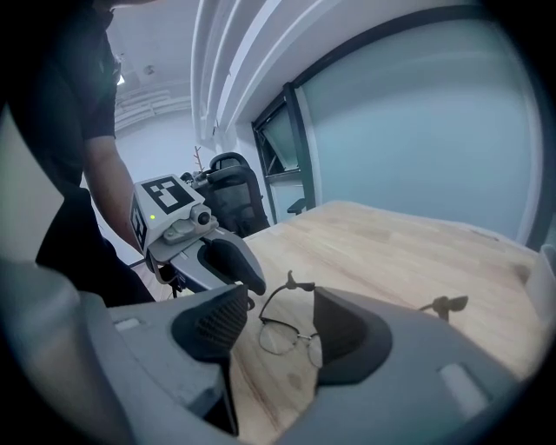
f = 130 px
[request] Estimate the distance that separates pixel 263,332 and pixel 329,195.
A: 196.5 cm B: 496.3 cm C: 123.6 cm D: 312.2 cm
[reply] C: 123.6 cm
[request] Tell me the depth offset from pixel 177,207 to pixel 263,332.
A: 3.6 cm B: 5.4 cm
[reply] A: 3.6 cm
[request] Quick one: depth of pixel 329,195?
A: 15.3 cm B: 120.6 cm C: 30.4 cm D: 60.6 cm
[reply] B: 120.6 cm
